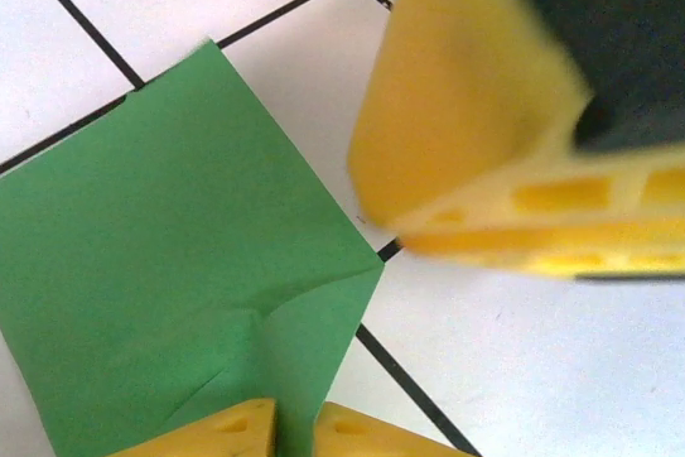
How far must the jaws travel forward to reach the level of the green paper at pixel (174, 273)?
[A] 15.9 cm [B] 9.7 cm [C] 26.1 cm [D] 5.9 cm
[D]
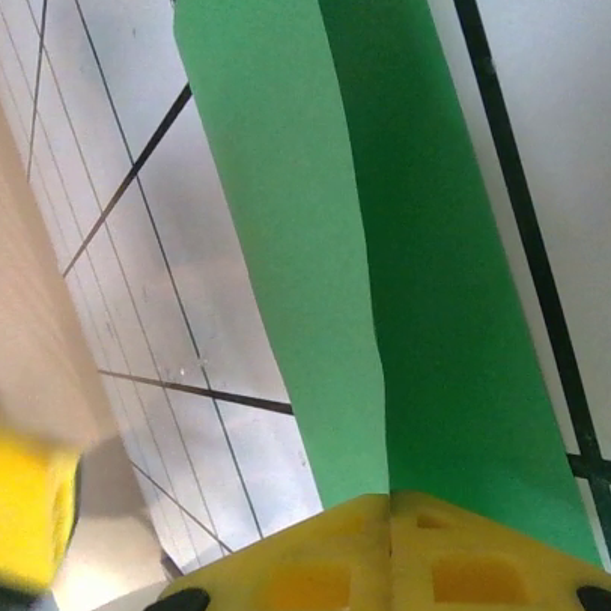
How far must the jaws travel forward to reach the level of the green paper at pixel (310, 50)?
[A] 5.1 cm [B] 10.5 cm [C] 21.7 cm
[A]
